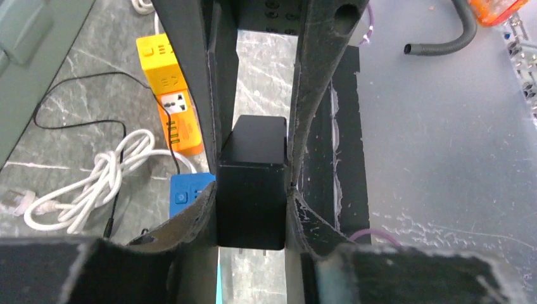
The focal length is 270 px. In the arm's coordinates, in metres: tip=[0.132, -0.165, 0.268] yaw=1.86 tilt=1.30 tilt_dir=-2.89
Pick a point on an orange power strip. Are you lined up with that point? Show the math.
Orange power strip: at (159, 63)
Going straight down, the gripper lands at: (256, 185)
Offset right in the picture: about -0.125 m
Offset up in the picture: about 0.217 m
Picture right, in the arm's axes = (cos(yaw), sin(yaw)) = (cos(1.86), sin(1.86)) = (-0.285, 0.958)
Picture up, in the arm's axes = (-sin(yaw), cos(yaw)) = (-0.958, -0.285)
Move = offset right * picture right + offset up * picture up = -0.125 * (-0.285, 0.958) + 0.217 * (-0.958, -0.285) = (-0.172, -0.182) m
Target = tip + move = (0.132, -0.165) + (-0.172, -0.182) = (-0.040, -0.347) m
Distance to move = sqrt((-0.172)^2 + (-0.182)^2) = 0.250 m
Lined up (within 0.02 m)? 0.250 >= 0.02, so no
